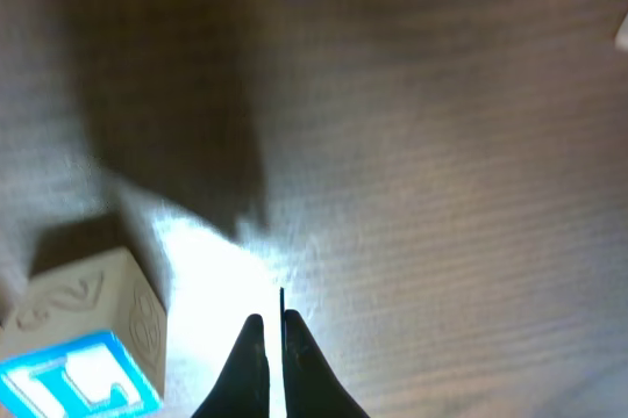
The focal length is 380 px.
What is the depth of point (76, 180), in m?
0.094
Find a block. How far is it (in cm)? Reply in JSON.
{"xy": [76, 361], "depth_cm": 8.3}
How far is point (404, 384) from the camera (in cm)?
15.8
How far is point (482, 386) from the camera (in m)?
0.170
